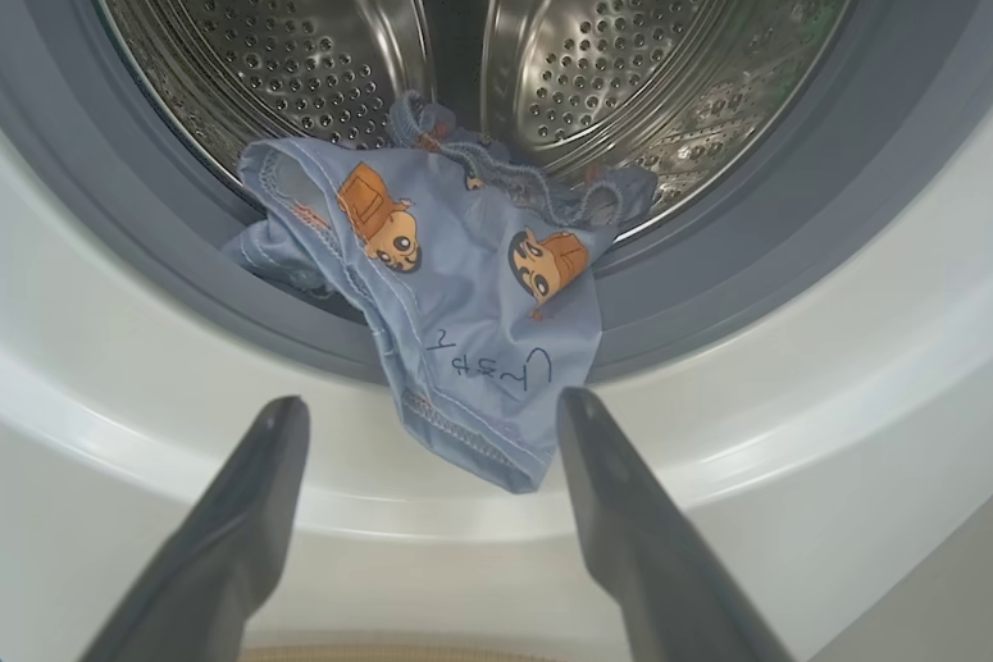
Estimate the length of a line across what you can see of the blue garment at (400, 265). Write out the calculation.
Real size: about 13.5 cm
Edge pixels: (268, 217), (599, 339)
Size in pixels = sqrt((599 - 268)^2 + (339 - 217)^2) = 353 px
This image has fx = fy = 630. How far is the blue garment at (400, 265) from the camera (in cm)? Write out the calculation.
Distance from the camera = focal length * real size / size in pixels = 630 * 13.5 / 353 = 24.1 cm
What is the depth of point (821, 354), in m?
0.261
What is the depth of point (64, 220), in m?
0.207
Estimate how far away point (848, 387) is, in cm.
26.5
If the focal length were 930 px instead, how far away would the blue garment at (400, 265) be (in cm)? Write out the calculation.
Distance from the camera = focal length * real size / size in pixels = 930 * 13.5 / 353 = 35.6 cm
